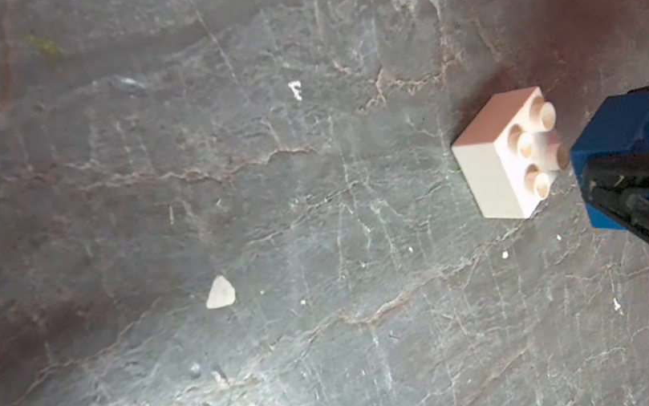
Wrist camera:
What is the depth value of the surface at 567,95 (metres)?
about 0.248 metres
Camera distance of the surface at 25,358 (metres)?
about 0.116 metres
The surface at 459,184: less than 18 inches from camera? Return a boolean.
true
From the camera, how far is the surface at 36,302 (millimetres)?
about 118 millimetres
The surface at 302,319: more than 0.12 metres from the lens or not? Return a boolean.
true
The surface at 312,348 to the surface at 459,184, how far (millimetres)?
about 83 millimetres
